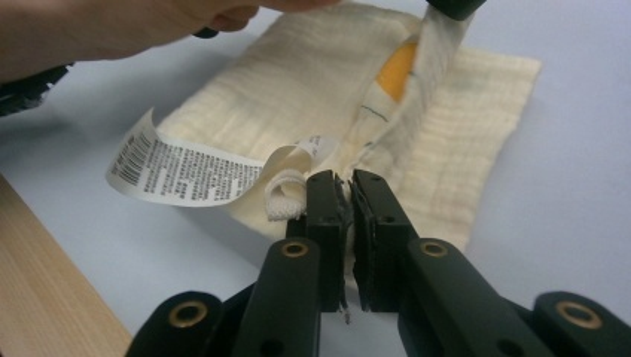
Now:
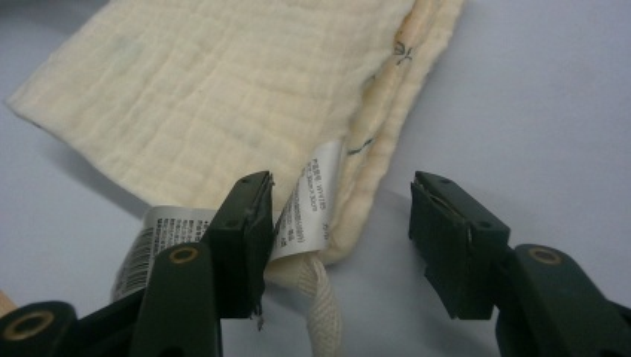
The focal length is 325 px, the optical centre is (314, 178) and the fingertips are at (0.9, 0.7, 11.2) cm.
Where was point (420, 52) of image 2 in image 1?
[490, 131]
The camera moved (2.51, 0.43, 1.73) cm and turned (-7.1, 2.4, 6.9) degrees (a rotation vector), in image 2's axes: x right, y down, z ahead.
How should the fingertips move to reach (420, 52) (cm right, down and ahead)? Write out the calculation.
In image 1: (490, 131)
Lens distortion: small
Corrected for the turn = (490, 131) rotated by (7.1, -2.4, -6.9) degrees = (468, 70)
Parallax in x = 468 - 420 = 48 px
Pixels from centre = 468 - 314 = 154 px
Depth = (focal length · move right - pixels from centre · move ahead) / parallax = (325 · 2.51 - 154 · 1.73) / 48 = (815.75 - 266.42) / 48 = 549.33 / 48 = 11.4 cm
Right of the camera = (x - centre x) · depth / focal length = (420 - 314) · 11.4 / 325 = 3.7 cm
Down from the camera = (y - centre y) · depth / focal length = (52 - 178) · 11.4 / 325 = -4.4 cm
From the fingertips = (right, down, depth) - fingertips = (3.7, -4.4, 11.4) - (0.9, 0.7, 11.2) = (2.8, -5.1, 0.2) cm
If I closed now, would that point be between the fingertips? no
